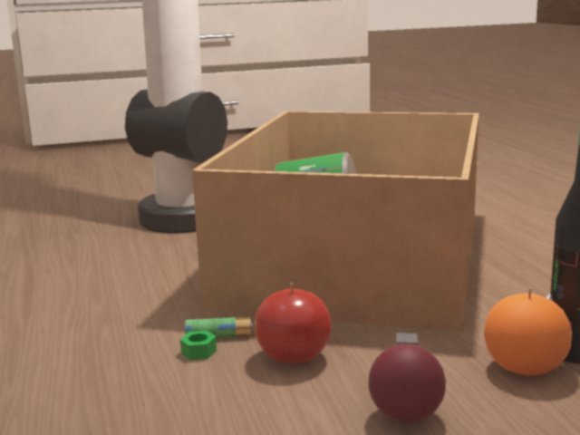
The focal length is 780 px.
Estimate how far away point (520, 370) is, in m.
0.727
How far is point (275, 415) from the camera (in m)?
0.693
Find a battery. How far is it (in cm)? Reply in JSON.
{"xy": [221, 326], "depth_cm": 83.6}
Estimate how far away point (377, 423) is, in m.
0.675
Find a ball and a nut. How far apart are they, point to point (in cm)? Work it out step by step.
Ball: pixel (407, 382), depth ≈ 64.2 cm
Nut: pixel (198, 345), depth ≈ 79.5 cm
Difference in the image plane ≈ 19.0 cm
Depth difference = 79.5 - 64.2 = 15.3 cm
Distance = √(difference in the image plane² + depth difference²) = √(19.0² + 15.3²) = 24.4 cm
